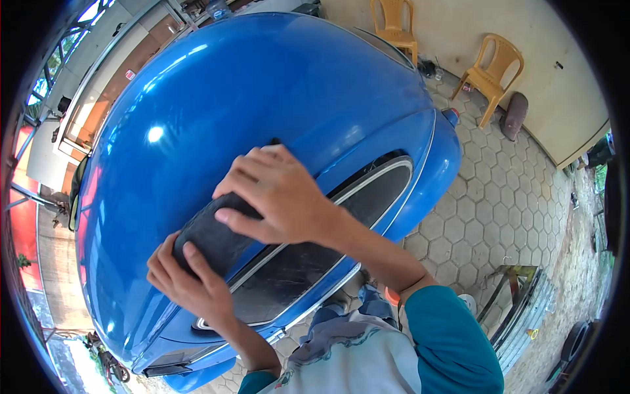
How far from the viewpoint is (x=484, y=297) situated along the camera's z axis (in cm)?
101.8

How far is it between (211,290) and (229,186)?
4.90 inches

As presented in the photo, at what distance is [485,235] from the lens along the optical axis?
1.158 meters

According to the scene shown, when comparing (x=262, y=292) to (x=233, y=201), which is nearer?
(x=233, y=201)

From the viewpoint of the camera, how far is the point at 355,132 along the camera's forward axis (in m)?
0.318

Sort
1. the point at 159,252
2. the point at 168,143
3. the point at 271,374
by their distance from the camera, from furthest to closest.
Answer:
the point at 271,374
the point at 168,143
the point at 159,252

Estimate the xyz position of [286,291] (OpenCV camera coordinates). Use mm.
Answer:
(-66, 218, 475)

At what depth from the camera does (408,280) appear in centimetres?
29.4

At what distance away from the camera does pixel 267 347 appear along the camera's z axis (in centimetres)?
32.7

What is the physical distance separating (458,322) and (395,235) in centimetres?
67.4

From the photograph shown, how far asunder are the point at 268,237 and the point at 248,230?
0.073 ft

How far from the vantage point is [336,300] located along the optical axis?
1.293 meters

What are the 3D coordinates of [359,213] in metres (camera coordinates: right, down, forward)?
(0.104, 0.019, 0.451)

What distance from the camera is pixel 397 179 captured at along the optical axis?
48.7cm

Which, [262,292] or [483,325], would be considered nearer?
[262,292]

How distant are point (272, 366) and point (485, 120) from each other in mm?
2236

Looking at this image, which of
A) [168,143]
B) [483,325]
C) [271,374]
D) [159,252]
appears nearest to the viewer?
[159,252]

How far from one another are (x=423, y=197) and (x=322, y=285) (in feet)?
1.824

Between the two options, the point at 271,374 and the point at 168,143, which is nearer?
the point at 168,143

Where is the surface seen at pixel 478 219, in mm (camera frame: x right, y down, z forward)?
(1333, 116, 1218)

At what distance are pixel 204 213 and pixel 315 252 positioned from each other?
0.272m

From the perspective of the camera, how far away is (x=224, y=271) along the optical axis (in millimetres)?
226

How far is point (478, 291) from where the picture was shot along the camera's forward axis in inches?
41.71
